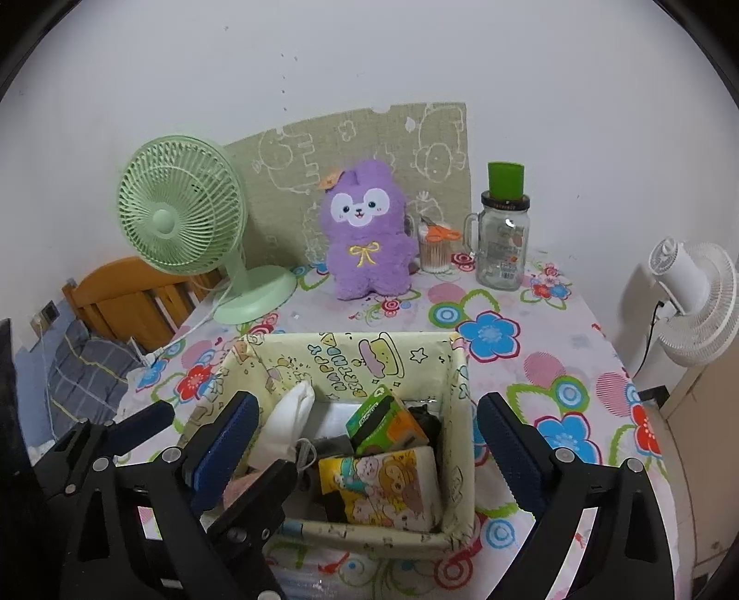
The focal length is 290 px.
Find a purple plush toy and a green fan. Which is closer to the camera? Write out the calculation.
Purple plush toy: pixel (370, 255), depth ~ 39.7 cm
Green fan: pixel (180, 195), depth ~ 27.1 cm
Compare the depths: 27.1 < 39.7
Closer to the camera: green fan
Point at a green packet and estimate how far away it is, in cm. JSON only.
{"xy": [381, 426], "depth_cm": 19.6}
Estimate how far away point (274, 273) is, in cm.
51.3
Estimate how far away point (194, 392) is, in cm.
32.7
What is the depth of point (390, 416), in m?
0.197
